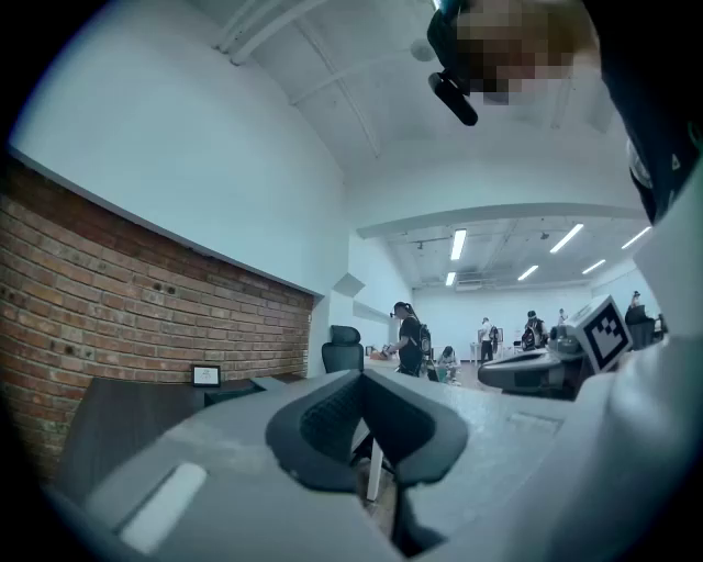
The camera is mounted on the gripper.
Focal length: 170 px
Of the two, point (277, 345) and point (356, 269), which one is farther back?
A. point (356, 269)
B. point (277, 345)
A. point (356, 269)

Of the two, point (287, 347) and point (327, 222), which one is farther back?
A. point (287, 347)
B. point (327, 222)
B. point (327, 222)

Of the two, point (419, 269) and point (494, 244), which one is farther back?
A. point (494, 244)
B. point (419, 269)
B. point (419, 269)

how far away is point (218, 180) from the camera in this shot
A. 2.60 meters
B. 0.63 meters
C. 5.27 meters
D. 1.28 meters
B. 0.63 meters

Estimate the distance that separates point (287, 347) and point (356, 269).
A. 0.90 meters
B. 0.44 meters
A. 0.90 meters

